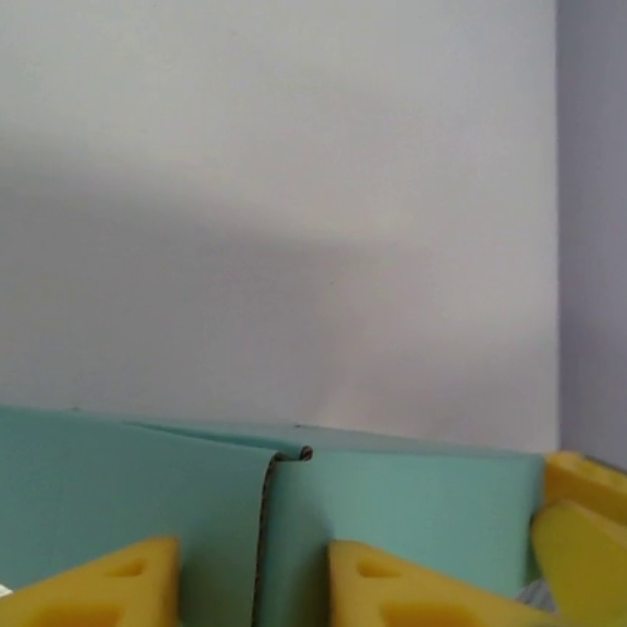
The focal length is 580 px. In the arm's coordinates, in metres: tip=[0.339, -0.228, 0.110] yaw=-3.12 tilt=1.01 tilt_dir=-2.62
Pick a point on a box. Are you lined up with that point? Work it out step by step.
Box: at (76, 486)
Where the gripper would land, going straight down: (31, 499)
Error right in the picture ≈ -0.005 m (as if seen from straight overhead; perspective puts the point's pixel right of the landing spot)
Error up in the picture ≈ 0.007 m
Picture right, in the arm's axes = (cos(yaw), sin(yaw)) = (cos(-3.12), sin(-3.12)) = (-1.000, -0.022)
Picture up, in the arm's axes = (-sin(yaw), cos(yaw)) = (0.022, -1.000)
Move = error right × picture right + error up × picture up = -0.005 × (-1.000, -0.022) + 0.007 × (0.022, -1.000) = (0.005, -0.007) m
Goal = tip + move = (0.339, -0.228) + (0.005, -0.007) = (0.344, -0.235) m
Distance to move = √(0.005² + (-0.007)²) = 0.009 m
Lined up (within 0.02 m)? 0.009 < 0.02, so yes
